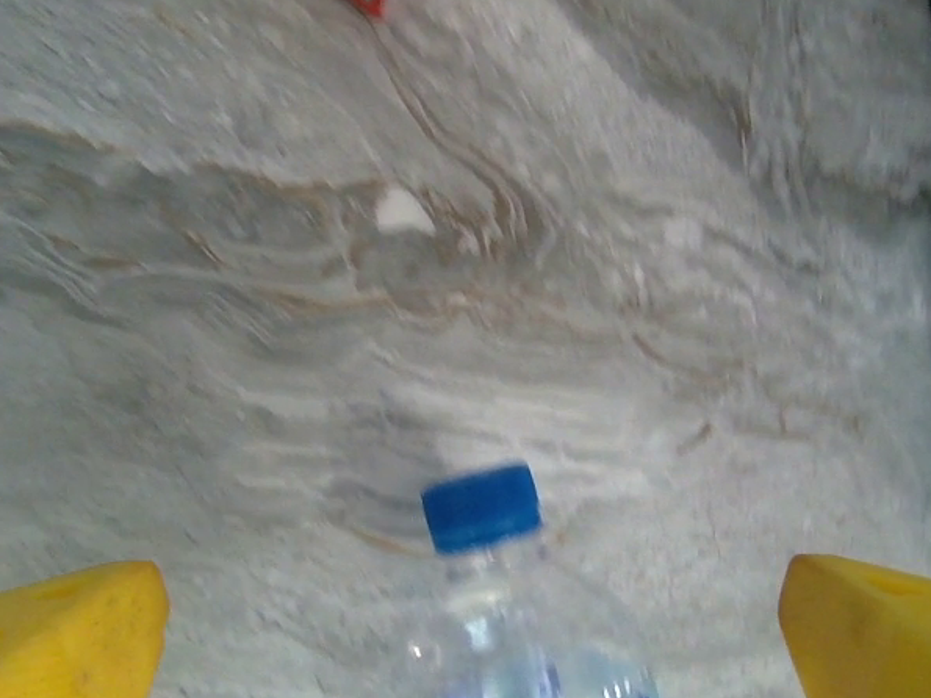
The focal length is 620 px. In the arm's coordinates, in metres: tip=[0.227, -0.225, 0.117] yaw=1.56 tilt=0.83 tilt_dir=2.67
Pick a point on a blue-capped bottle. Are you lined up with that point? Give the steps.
Blue-capped bottle: at (482, 507)
Spot straight below the gripper: (321, 565)
Offset right in the picture ≈ 0.033 m
Offset up in the picture ≈ 0.016 m
Picture right, in the arm's axes = (cos(yaw), sin(yaw)) = (cos(1.56), sin(1.56)) = (0.011, 1.000)
Picture up, in the arm's axes = (-sin(yaw), cos(yaw)) = (-1.000, 0.011)
Move = offset right × picture right + offset up × picture up = 0.033 × (0.011, 1.000) + 0.016 × (-1.000, 0.011) = (-0.016, 0.033) m
Target = tip + move = (0.227, -0.225) + (-0.016, 0.033) = (0.211, -0.192) m
Length of the move = √((-0.016)² + 0.033²) = 0.037 m
Lined up (within 0.02 m)? 0.037 ≥ 0.02, so no
